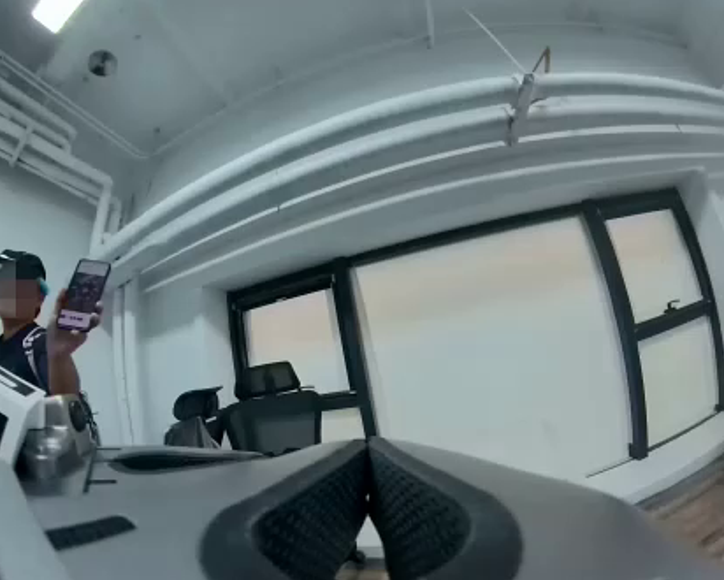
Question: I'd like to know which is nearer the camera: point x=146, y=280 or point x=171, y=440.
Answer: point x=171, y=440

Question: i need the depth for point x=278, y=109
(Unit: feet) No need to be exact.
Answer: 6 ft

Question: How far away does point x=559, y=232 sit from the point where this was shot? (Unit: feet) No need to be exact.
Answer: 5 ft

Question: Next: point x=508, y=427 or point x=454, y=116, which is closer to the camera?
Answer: point x=454, y=116

